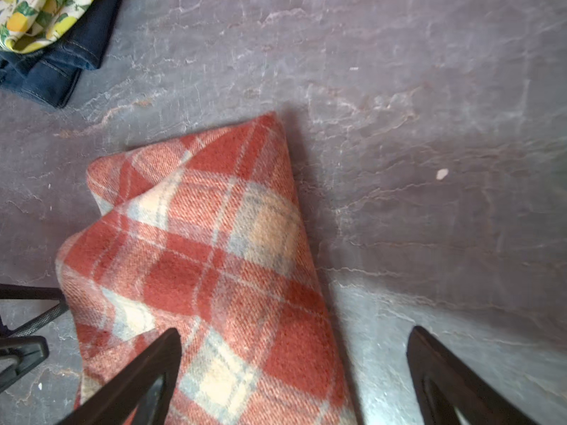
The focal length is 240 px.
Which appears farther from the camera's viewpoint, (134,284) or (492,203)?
(134,284)

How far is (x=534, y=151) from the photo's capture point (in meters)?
0.134

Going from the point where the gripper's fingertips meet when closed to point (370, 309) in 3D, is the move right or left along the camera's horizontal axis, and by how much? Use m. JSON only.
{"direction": "right", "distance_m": 0.055}

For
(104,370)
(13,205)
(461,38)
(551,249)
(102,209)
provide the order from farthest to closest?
(13,205) > (102,209) > (104,370) > (461,38) > (551,249)

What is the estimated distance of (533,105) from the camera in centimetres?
13.6

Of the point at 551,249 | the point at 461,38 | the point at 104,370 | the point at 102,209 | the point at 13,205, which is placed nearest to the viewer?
the point at 551,249

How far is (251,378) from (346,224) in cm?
10.6

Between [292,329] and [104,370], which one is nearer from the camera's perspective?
[292,329]

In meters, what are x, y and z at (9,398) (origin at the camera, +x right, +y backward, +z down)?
(-0.302, -0.278, 0.192)

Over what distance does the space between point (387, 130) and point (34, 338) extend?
27.7 cm

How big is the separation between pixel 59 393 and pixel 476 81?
440 mm

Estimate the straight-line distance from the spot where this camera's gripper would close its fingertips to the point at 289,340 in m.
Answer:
0.045

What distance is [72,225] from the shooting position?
11.05 inches

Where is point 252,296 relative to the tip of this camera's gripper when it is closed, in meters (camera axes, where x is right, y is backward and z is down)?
(-0.019, -0.044, -0.003)

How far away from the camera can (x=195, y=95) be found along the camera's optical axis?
9.38 inches

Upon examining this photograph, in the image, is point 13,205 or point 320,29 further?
point 13,205

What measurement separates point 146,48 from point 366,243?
31.4 centimetres

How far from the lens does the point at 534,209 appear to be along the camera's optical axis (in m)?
0.130

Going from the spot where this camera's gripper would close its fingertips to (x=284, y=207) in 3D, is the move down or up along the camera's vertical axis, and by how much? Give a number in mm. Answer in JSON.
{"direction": "up", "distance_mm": 51}

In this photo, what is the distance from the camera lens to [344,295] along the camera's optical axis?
0.531ft

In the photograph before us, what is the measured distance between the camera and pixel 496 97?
0.144 metres

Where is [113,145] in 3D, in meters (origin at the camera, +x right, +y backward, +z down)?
(-0.192, -0.274, -0.072)

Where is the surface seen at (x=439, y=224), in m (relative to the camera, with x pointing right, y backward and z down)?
(0.098, -0.147, 0.007)

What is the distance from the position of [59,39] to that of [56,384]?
346 mm

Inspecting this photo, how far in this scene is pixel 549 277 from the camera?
0.125 meters

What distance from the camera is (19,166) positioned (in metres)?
0.343

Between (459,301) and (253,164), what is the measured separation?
14.6 cm
